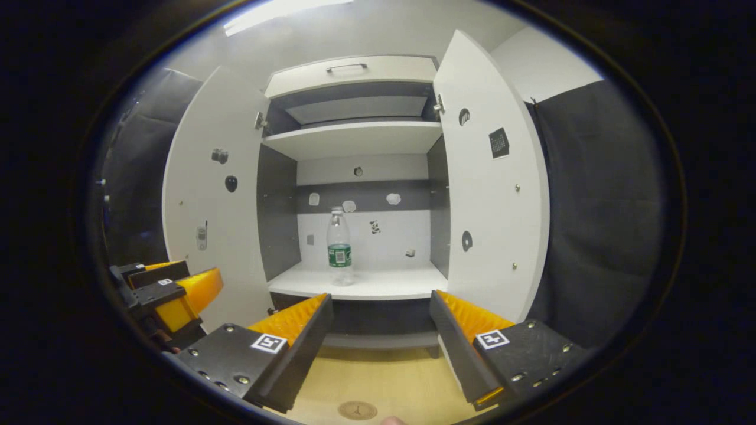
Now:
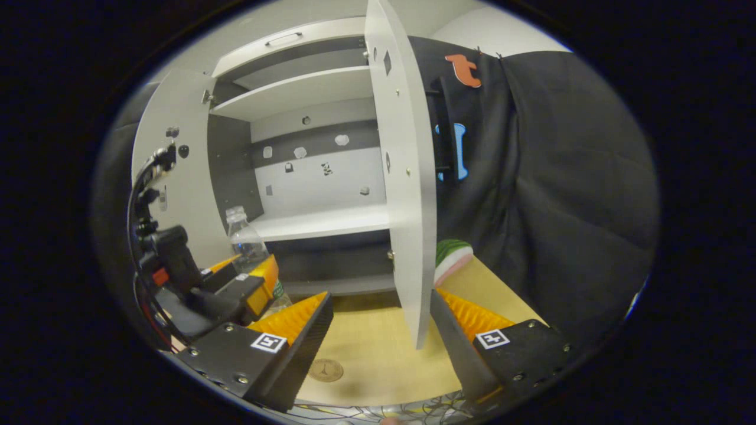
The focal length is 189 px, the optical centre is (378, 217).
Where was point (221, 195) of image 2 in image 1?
[264, 239]
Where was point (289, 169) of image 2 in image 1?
[336, 221]
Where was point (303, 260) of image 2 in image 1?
[339, 314]
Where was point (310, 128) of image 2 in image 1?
[362, 181]
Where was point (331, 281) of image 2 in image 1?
[369, 336]
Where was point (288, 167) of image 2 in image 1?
[335, 219]
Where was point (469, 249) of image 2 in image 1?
hidden
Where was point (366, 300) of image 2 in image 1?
[400, 355]
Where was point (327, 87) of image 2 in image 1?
[389, 141]
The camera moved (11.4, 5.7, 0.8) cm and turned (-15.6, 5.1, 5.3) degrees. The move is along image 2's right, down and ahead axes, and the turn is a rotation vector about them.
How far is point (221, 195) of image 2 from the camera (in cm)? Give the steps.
Match in image 1: (264, 239)
Lens distortion: too large to triangulate
Depth by eye ≈ 41.0 cm
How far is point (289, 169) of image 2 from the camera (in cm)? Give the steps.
Match in image 1: (336, 221)
Lens distortion: too large to triangulate
Depth by eye ≈ 63.6 cm
